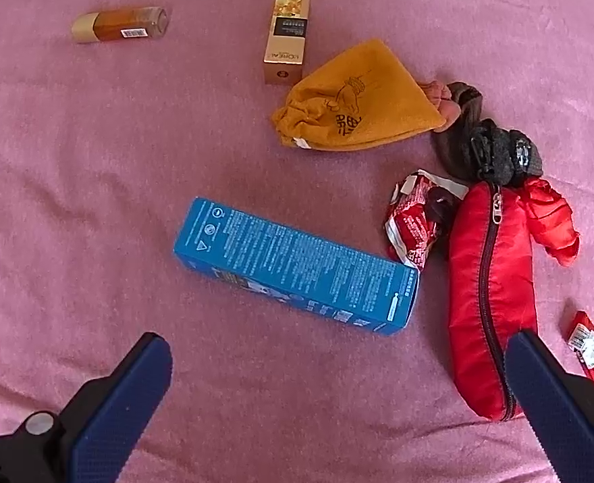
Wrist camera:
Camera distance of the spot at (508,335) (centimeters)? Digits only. 26.2
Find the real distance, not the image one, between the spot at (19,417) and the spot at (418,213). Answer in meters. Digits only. 0.359
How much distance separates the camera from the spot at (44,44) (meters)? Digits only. 0.385
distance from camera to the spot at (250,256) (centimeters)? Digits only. 25.7
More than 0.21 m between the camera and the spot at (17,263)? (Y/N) Y.
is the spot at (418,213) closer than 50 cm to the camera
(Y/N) Y.
